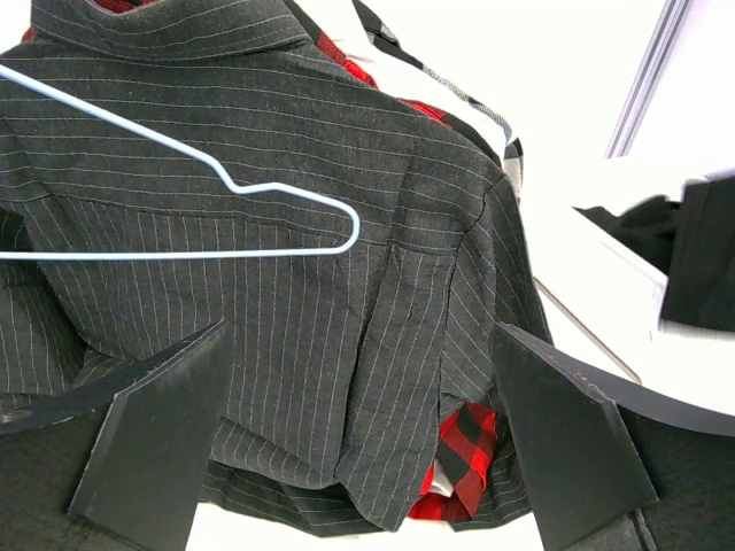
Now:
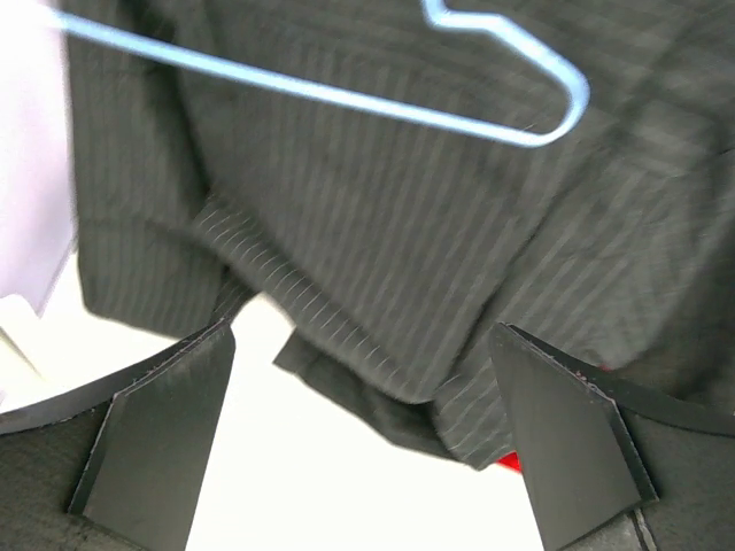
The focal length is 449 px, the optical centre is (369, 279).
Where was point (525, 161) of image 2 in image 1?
[339, 267]
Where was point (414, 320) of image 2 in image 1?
[298, 414]
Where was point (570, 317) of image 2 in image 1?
[417, 373]
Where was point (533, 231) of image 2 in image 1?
[365, 316]
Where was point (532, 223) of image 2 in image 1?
[361, 311]
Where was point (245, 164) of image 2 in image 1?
[116, 317]
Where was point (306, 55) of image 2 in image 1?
[148, 221]
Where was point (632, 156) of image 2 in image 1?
[412, 246]
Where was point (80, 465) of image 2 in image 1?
on the gripper
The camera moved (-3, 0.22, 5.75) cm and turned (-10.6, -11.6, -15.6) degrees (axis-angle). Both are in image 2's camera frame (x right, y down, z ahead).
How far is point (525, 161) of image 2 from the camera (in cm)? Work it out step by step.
In image 1: (339, 267)
Lens distortion: small
Without the rotation = (339, 267) rotated by (10.6, 11.6, 15.6) degrees = (446, 187)
Disparity in x = 446 − 525 = -79 px
Pixels from centre = 446 − 369 = 77 px
Depth = (focal length × move right − pixels from centre × move ahead) ÷ disparity = (449 × (-3) − 77 × 5.75) ÷ (-79) = (-1347 − 442.75) ÷ (-79) = -1789.75 ÷ (-79) = 22.7 cm
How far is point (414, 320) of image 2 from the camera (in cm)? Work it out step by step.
In image 1: (298, 414)
Lens distortion: small
Without the rotation = (298, 414) rotated by (10.6, 11.6, 15.6) degrees = (369, 316)
Disparity in x = 369 − 414 = -45 px
Pixels from centre = 369 − 369 = 0 px
Depth = (focal length × move right − pixels from centre × move ahead) ÷ disparity = (449 × (-3) − 0 × 5.75) ÷ (-45) = (-1347 − 0) ÷ (-45) = -1347 ÷ (-45) = 29.9 cm
